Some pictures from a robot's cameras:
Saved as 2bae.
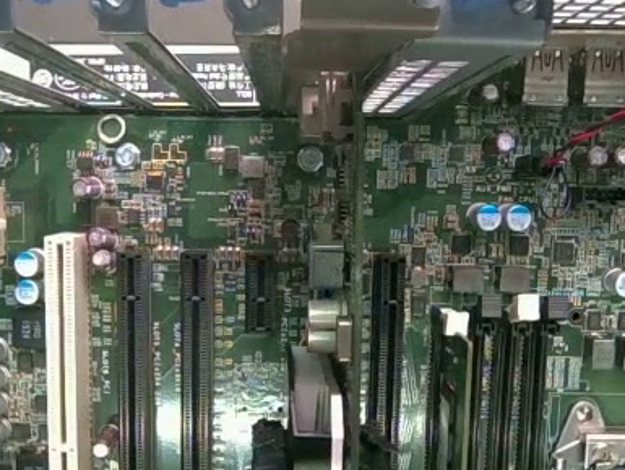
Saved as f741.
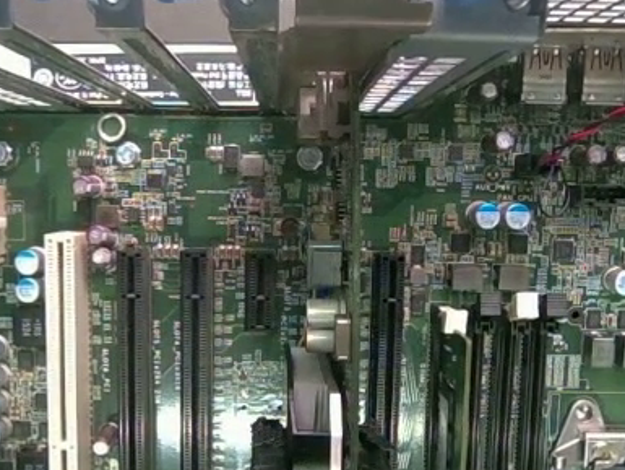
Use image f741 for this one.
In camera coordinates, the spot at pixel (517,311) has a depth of 7.6 inches.
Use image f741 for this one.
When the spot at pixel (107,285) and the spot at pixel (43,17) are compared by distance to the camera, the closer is the spot at pixel (43,17).
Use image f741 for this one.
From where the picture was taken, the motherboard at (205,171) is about 8.1 inches away.
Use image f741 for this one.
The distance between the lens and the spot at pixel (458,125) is 8.2 inches.
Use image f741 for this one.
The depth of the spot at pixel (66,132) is 8.0 inches.
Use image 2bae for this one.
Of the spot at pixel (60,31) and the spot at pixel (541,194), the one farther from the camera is the spot at pixel (541,194).
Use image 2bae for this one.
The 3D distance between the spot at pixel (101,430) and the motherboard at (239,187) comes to 3.6 inches.
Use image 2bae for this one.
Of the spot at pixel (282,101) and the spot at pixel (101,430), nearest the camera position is the spot at pixel (282,101).
